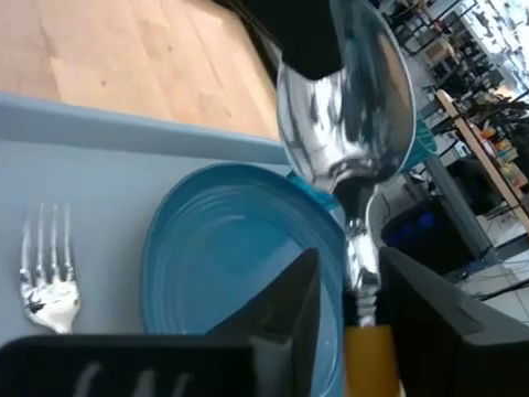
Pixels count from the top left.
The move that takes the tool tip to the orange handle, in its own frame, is 3 mm to the right, 8 mm down and 30 mm back.
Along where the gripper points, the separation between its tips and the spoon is 19 mm.
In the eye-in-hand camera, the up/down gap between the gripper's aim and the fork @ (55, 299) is 62 mm down.
